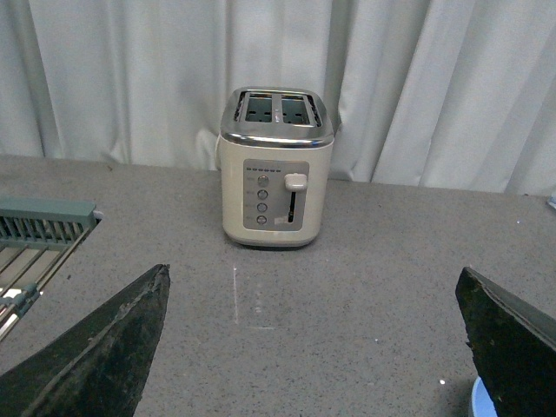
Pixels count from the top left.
With point 496,370 as zero, what's the depth of point 403,370? Answer in a sentence. Answer: Point 403,370 sits 0.288 meters further back.
Tell me the distance from the viewpoint to point 427,102. Tell me briefly. Answer: About 0.615 meters.
Compute the depth of point 447,236 in camera coordinates. Tell me briefly. Answer: 0.587 meters.
Which of point 17,96 or point 384,276 is the shorter distance from the camera? Answer in a sentence. Answer: It's point 384,276.
dist point 552,218 to point 427,102? Tell me briefly. Answer: 0.339 meters
depth of point 552,218
Tell me briefly. Answer: 0.665 meters from the camera.
Estimate the true distance between point 403,370 and point 496,370. Tell me briefly. Answer: Estimated: 0.327 meters.
